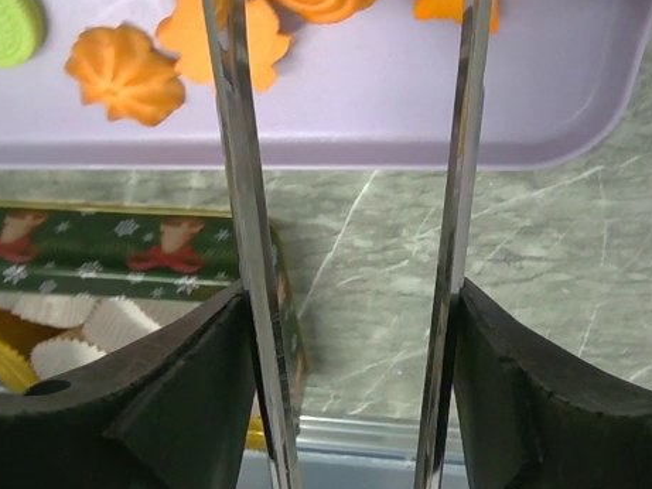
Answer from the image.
Operator: What depth would a depth sensor at the camera report for the spot at 174,37? (Unit: m)
Robot: 0.191m
Operator: Let me know the depth of the spot at 202,31. (Unit: m)
Robot: 0.189m
Operator: What distance is the spot at 152,399 from the camera at? (Unit: m)
Robot: 0.079m
Operator: Report the depth value at the spot at 637,120. (Unit: m)
Robot: 0.206m
